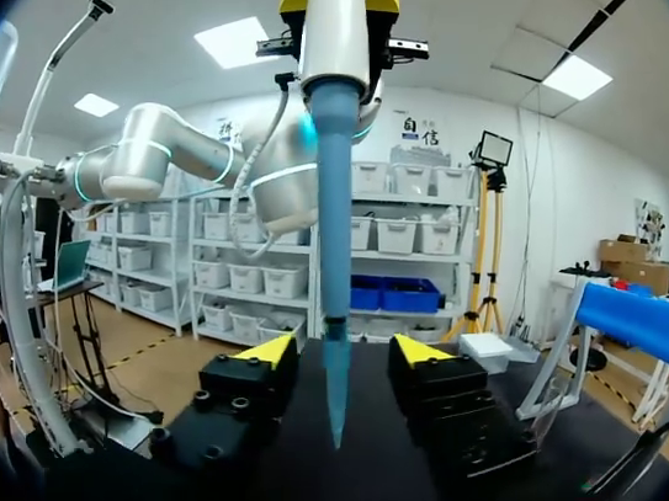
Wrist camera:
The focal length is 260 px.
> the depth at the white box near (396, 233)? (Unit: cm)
approx. 176 cm
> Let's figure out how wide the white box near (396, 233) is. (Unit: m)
approx. 0.25 m
